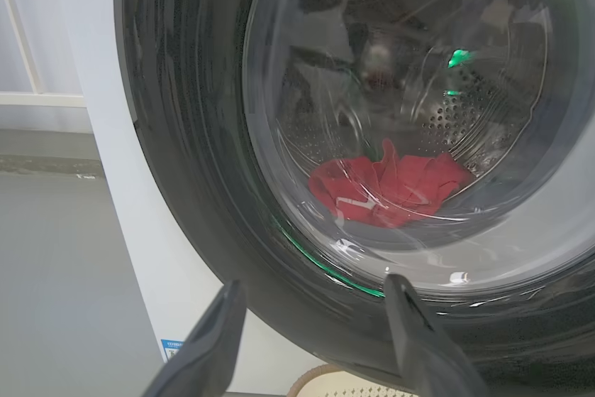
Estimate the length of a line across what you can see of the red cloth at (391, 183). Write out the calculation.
Actual span: about 13.9 cm
Edge pixels: (328, 208), (453, 159)
Apparent span = sqrt((453 - 328)^2 + (208 - 159)^2) = 134 px
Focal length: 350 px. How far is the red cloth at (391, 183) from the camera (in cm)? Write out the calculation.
Depth = focal length * actual span / apparent span = 350 * 13.9 / 134 = 36.3 cm
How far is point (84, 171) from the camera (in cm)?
97.3
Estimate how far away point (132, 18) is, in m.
0.225
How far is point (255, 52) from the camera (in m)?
0.280
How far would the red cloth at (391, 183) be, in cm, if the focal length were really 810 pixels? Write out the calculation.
Depth = focal length * actual span / apparent span = 810 * 13.9 / 134 = 84.0 cm
